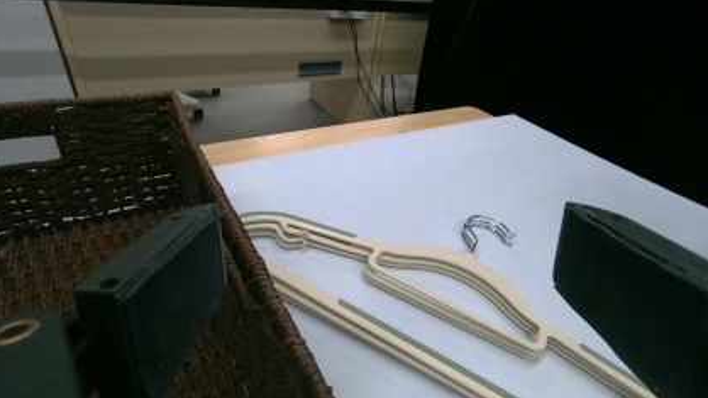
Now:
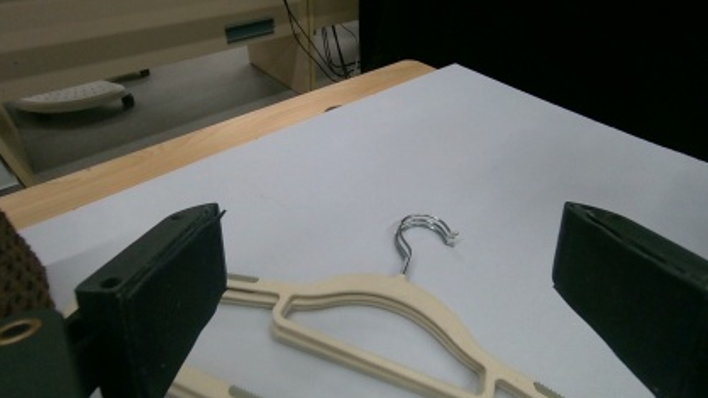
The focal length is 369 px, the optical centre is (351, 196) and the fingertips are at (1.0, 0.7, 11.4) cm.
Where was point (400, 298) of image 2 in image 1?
[469, 269]
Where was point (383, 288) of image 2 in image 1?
[456, 260]
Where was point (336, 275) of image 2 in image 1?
[416, 245]
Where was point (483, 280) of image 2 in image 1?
[537, 272]
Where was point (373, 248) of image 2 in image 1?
[444, 234]
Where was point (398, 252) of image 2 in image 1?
[465, 241]
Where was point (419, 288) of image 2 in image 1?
[485, 265]
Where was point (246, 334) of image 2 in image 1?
[343, 274]
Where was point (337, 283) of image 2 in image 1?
[419, 250]
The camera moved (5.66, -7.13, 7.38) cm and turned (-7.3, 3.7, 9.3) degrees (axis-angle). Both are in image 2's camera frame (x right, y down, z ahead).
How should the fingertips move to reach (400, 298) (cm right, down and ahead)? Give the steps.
Same point in image 1: (469, 269)
Lens distortion: small
Without the rotation = (469, 269) rotated by (7.3, -3.7, -9.3) degrees = (448, 203)
Disparity in y = 203 − 298 = -95 px
Pixels from centre = 203 − 196 = 7 px
Depth = (focal length × move down − pixels from centre × move ahead) ÷ disparity = (369 × (-7.13) − 7 × 7.38) ÷ (-95) = (-2630.97 − 51.66) ÷ (-95) = -2682.63 ÷ (-95) = 28.2 cm
Right of the camera = (x − centre x) × depth ÷ focal length = (400 − 351) × 28.2 ÷ 369 = 3.7 cm
Down from the camera = (y − centre y) × depth ÷ focal length = (298 − 196) × 28.2 ÷ 369 = 7.8 cm
From the fingertips = (right, down, depth) − fingertips = (3.7, 7.8, 28.2) − (1.0, 0.7, 11.4) = (2.7, 7.1, 16.8) cm
If I closed now, would that point be between the fingertips? no
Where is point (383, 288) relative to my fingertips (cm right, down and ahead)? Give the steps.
Same point in image 1: (456, 260)
Lens distortion: small
Without the rotation = (456, 260) rotated by (7.3, -3.7, -9.3) degrees = (435, 197)
Disparity in y = 197 − 288 = -91 px
Pixels from centre = 197 − 196 = 1 px
Depth = (focal length × move down − pixels from centre × move ahead) ÷ disparity = (369 × (-7.13) − 1 × 7.38) ÷ (-91) = (-2630.97 − 7.38) ÷ (-91) = -2638.35 ÷ (-91) = 29.0 cm
Right of the camera = (x − centre x) × depth ÷ focal length = (383 − 351) × 29.0 ÷ 369 = 2.5 cm
Down from the camera = (y − centre y) × depth ÷ focal length = (288 − 196) × 29.0 ÷ 369 = 7.2 cm
From the fingertips = (right, down, depth) − fingertips = (2.5, 7.2, 29.0) − (1.0, 0.7, 11.4) = (1.5, 6.5, 17.6) cm
If I closed now, would that point be between the fingertips? no
